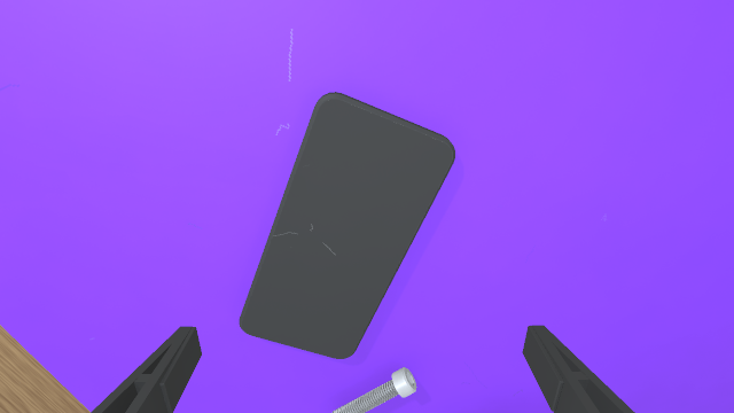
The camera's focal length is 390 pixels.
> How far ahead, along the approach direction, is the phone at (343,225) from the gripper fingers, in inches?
3 inches from the fingertips.
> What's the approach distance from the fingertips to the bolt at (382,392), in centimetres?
Estimated 8 centimetres.
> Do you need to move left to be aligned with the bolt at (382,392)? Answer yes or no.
no
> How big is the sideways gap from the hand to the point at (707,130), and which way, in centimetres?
Estimate: 17 centimetres to the right.
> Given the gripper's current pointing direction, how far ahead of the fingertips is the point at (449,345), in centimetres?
9 centimetres in the pointing direction.
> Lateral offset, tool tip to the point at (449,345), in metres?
0.05 metres to the right, approximately.
